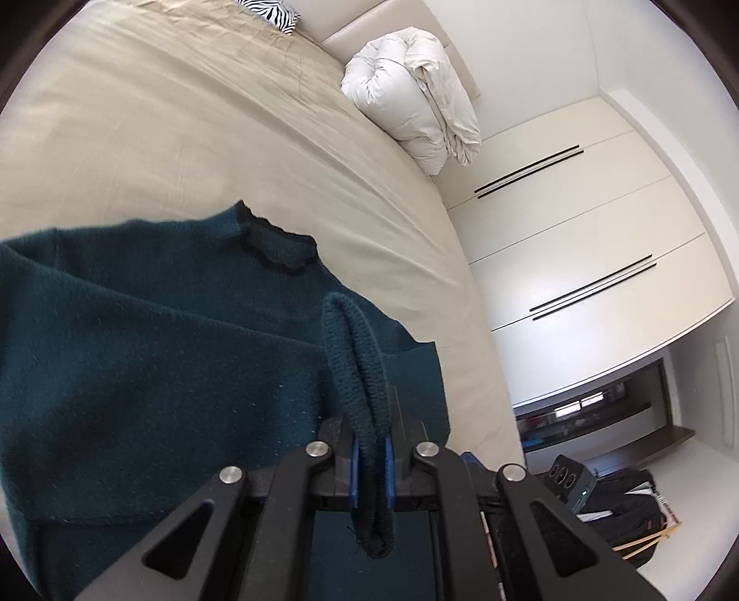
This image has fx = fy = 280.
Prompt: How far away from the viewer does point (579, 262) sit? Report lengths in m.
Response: 1.394

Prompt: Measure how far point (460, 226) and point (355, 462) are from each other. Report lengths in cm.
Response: 211.9

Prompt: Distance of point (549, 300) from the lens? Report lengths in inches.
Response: 58.8

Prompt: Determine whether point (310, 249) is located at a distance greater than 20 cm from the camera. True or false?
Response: true

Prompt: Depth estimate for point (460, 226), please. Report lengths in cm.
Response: 194.7

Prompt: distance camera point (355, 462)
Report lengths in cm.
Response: 7.9

